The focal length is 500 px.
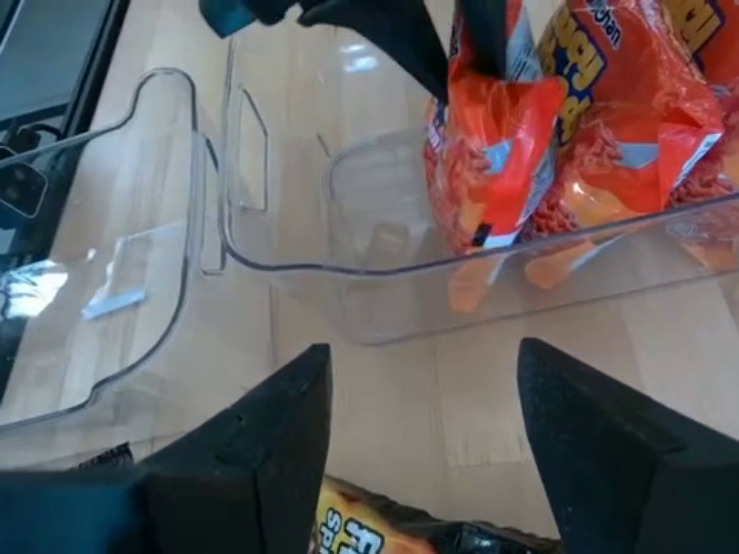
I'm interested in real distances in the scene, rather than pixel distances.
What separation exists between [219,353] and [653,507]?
259 mm

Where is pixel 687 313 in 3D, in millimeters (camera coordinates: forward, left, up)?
(233, -150, -17)

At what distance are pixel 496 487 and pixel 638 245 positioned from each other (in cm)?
14.1

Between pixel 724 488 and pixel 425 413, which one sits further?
pixel 425 413

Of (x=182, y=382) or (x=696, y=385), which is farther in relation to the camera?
(x=182, y=382)

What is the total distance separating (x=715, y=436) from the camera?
0.201 ft

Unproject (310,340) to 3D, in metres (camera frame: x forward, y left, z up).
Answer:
(0.278, 0.033, -0.035)

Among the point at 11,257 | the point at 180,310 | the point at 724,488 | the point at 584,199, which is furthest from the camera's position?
the point at 11,257

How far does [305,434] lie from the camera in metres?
0.07

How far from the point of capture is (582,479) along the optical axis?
0.08 meters

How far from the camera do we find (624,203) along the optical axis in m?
0.20

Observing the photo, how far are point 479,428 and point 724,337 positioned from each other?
11.8 cm

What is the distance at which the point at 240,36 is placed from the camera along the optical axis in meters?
0.43

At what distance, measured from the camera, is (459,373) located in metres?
0.25

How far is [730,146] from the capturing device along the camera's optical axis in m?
0.20

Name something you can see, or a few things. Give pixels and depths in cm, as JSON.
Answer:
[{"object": "dark packet", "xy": [374, 530], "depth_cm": 17.8}]

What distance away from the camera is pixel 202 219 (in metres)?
0.34
